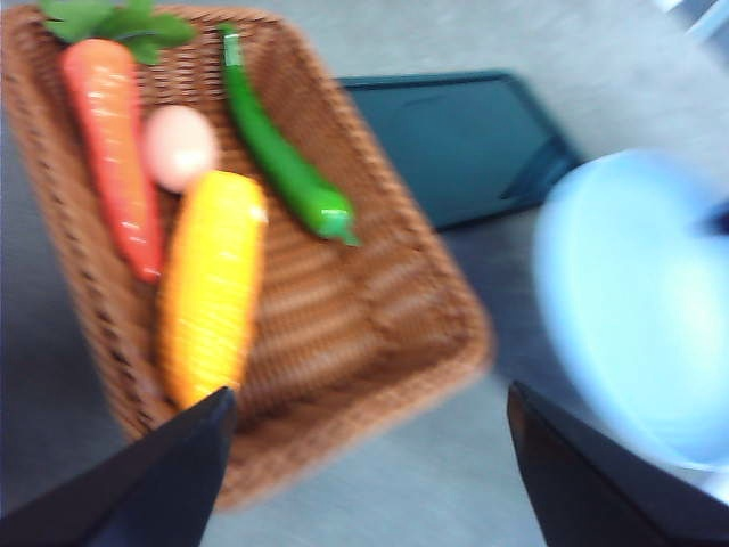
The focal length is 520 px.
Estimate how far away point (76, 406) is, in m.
0.26
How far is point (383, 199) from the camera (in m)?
0.34
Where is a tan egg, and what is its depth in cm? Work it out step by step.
Location: (180, 148)
Opposite edges: (147, 165), (209, 123)
Span in the image = √((209 - 147)² + (165 - 123)²) = 75 px
Real span ≈ 4.7 cm
Distance = focal length × real span / span in the image = 520 × 4.7 / 75 = 32.6 cm
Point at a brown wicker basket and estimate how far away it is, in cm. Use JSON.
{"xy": [373, 329], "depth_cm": 33.9}
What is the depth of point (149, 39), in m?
0.33
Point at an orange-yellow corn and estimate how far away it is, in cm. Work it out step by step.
Location: (211, 282)
Opposite edges: (163, 284), (257, 297)
Span in the image = √((257 - 163)² + (297 - 284)²) = 95 px
Real span ≈ 4.9 cm
Distance = focal length × real span / span in the image = 520 × 4.9 / 95 = 26.8 cm
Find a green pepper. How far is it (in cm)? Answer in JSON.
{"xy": [320, 205], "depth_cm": 32.6}
